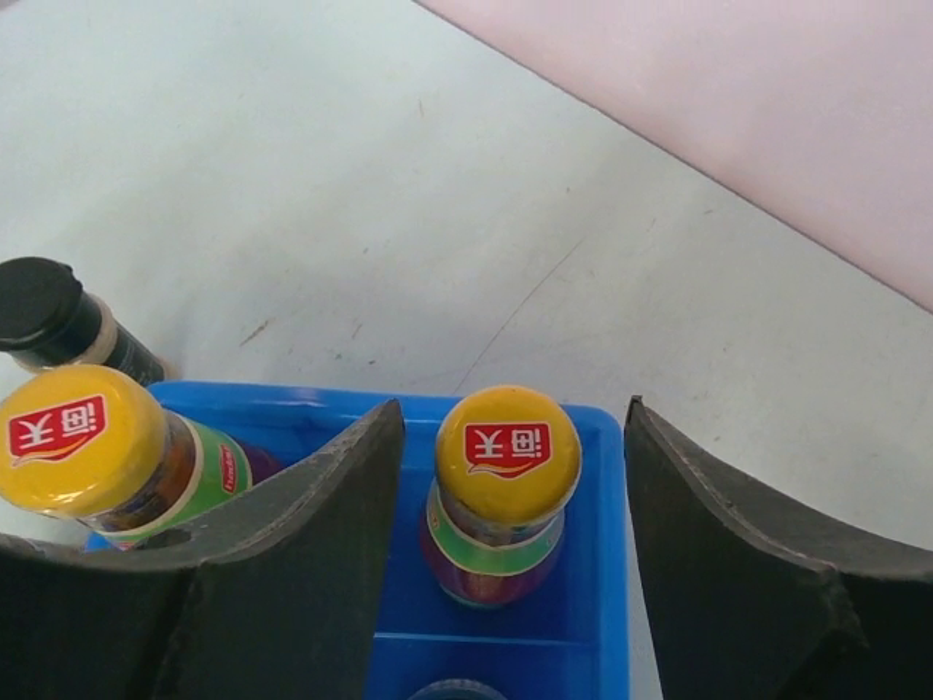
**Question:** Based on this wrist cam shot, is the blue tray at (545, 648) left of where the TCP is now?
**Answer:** No

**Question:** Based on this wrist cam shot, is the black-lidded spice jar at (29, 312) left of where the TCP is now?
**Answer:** Yes

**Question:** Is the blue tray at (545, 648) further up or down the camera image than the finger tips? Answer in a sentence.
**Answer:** In the camera image, the blue tray at (545, 648) appears further down.

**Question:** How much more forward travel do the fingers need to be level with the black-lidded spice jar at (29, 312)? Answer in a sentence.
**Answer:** Depth-wise, along the approach, the black-lidded spice jar at (29, 312) lies in front of the fingers by 8.1cm.

